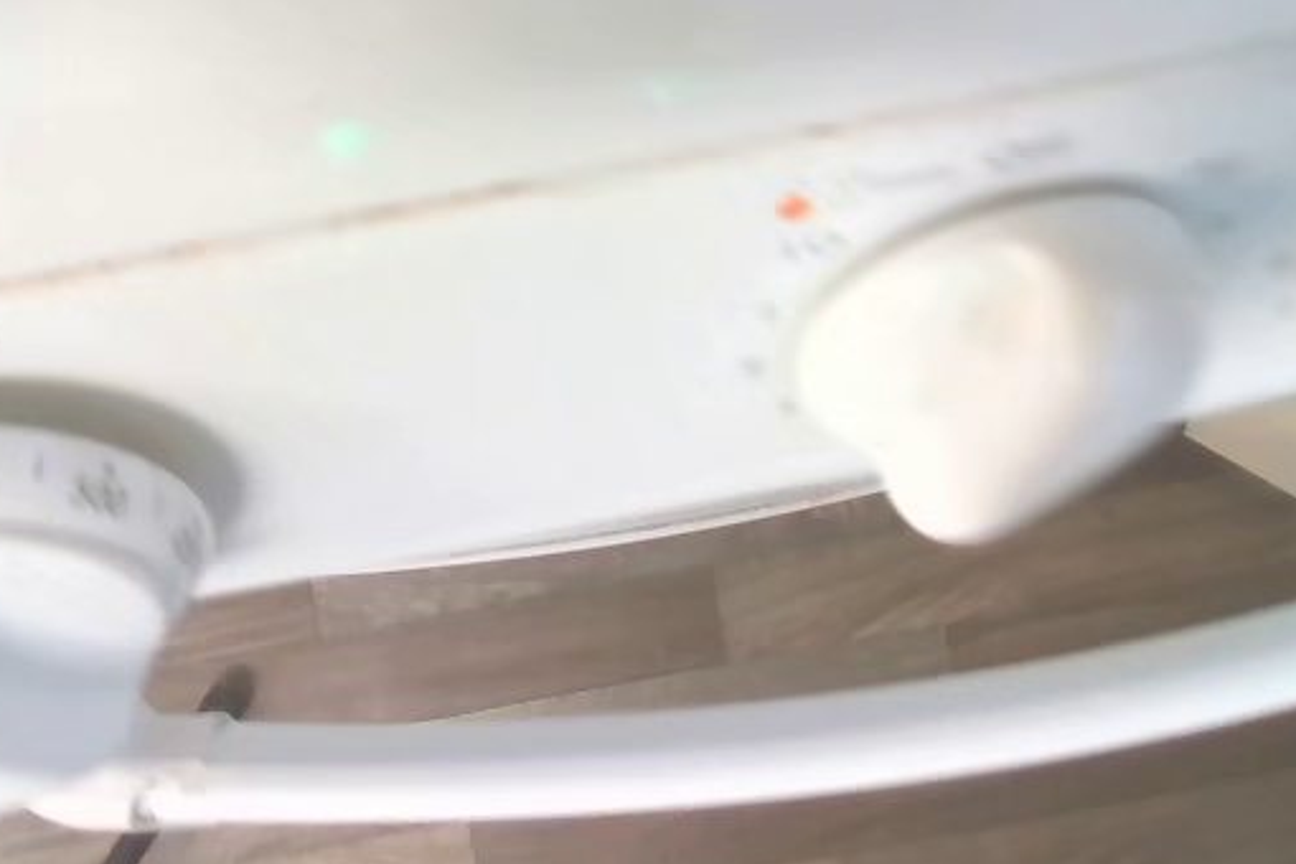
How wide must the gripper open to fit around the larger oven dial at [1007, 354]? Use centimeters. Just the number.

5

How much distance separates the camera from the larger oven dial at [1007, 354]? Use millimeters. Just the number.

170

